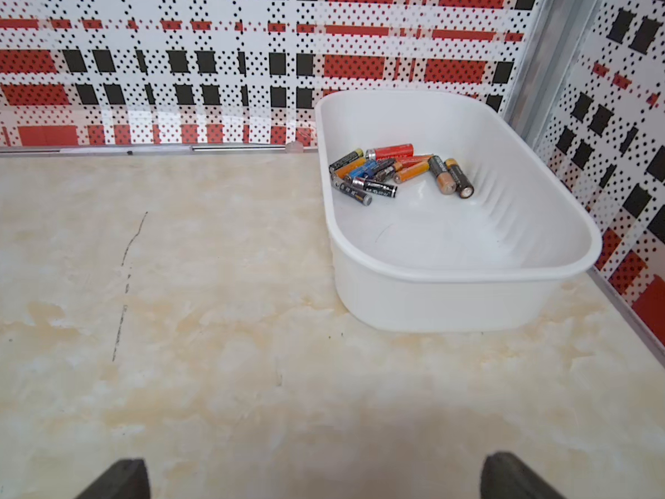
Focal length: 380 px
the point at (62, 261) camera range: 27.9 cm
viewer distance to the point at (39, 398): 19.7 cm
the point at (175, 261) distance to camera: 28.9 cm
farther from lens, the point at (545, 252) or the point at (192, 62): the point at (192, 62)
distance between the point at (545, 252) and the point at (294, 6): 33.6 cm
the point at (294, 6) camera depth: 41.0 cm
